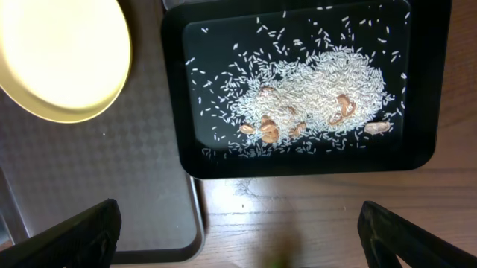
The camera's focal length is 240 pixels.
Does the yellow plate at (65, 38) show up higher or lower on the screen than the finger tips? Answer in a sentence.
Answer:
The yellow plate at (65, 38) is higher in the camera image.
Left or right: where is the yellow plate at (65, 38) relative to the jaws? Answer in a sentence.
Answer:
The side of the gripper that the yellow plate at (65, 38) is on is the left.
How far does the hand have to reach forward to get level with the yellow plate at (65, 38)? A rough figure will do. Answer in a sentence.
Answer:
The approach-axis offset between the TCP and the yellow plate at (65, 38) is 24cm.
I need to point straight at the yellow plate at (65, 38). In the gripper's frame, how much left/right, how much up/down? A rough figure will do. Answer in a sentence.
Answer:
To line the gripper up with the yellow plate at (65, 38) in its own frame, it should move 21cm left and 6cm up.
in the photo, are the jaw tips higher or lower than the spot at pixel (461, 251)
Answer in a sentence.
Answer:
The jaw tips are higher in the photo.
